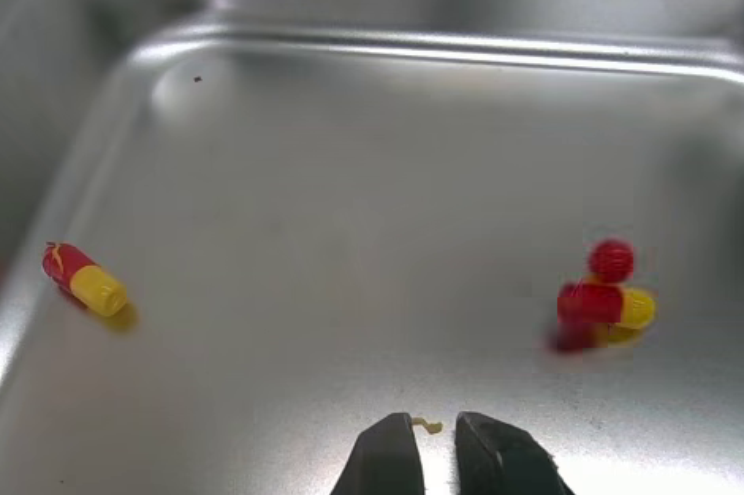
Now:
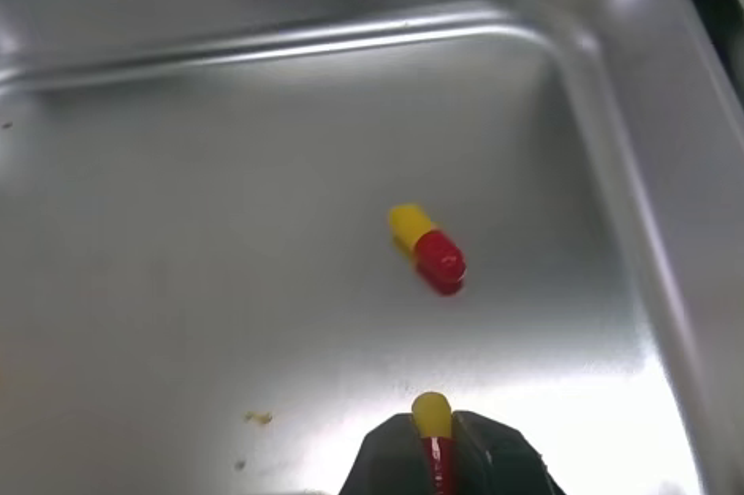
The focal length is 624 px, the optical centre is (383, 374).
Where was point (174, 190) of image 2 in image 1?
[365, 171]
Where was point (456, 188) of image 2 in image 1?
[671, 228]
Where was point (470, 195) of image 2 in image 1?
[687, 238]
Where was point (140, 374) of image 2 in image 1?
[302, 350]
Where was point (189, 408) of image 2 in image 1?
[351, 398]
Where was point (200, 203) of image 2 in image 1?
[390, 189]
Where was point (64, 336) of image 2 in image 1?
[226, 294]
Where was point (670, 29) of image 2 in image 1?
out of view
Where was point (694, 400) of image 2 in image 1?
out of view
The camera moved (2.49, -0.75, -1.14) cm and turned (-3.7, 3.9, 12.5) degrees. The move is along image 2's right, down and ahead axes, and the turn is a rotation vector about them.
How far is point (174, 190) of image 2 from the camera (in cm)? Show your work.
Match in image 1: (365, 171)
Lens distortion: small
With the camera's turn undone = (365, 171) rotated by (3.7, -3.9, -12.5) degrees = (272, 138)
Disparity in x = 272 − 174 = 98 px
Pixels from centre = 272 − 383 = -111 px
Depth = (focal length × move right − pixels from centre × move ahead) / disparity = (624 × 2.49 − (-111) × (-1.14)) / 98 = (1553.76 − 126.54) / 98 = 1427.22 / 98 = 14.6 cm
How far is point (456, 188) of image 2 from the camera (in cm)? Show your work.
Match in image 1: (671, 228)
Lens distortion: small
With the camera's turn undone = (671, 228) rotated by (3.7, -3.9, -12.5) degrees = (584, 135)
Disparity in x = 584 − 456 = 128 px
Pixels from centre = 584 − 383 = 201 px
Depth = (focal length × move right − pixels from centre × move ahead) / disparity = (624 × 2.49 − 201 × (-1.14)) / 128 = (1553.76 − (-229.14)) / 128 = 1782.9 / 128 = 13.9 cm
